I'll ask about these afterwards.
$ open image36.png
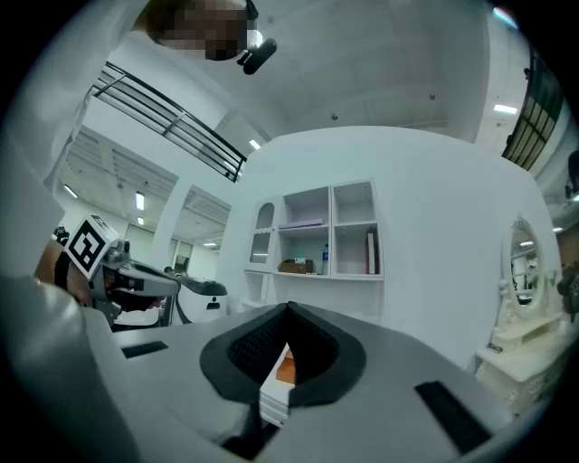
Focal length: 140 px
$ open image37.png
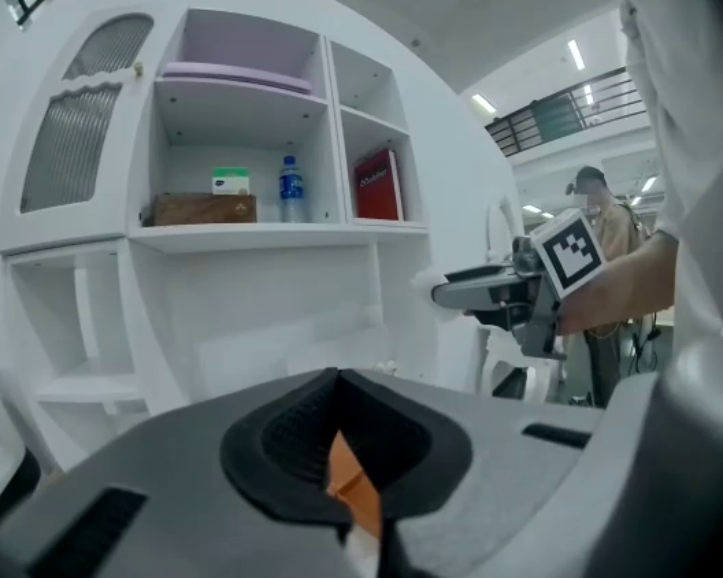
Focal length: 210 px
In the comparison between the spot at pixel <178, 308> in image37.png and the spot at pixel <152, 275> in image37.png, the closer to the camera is the spot at pixel <152, 275> in image37.png.
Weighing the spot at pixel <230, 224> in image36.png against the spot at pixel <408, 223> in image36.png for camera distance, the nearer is the spot at pixel <408, 223> in image36.png.
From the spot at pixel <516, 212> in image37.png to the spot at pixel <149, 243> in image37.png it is 2435 mm.
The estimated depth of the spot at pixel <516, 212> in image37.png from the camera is 1676 mm.
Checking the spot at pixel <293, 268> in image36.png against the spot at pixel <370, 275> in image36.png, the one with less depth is the spot at pixel <370, 275> in image36.png.
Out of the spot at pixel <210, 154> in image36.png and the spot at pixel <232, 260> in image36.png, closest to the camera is the spot at pixel <232, 260> in image36.png.
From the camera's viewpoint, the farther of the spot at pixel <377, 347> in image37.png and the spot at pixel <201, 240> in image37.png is the spot at pixel <377, 347> in image37.png.
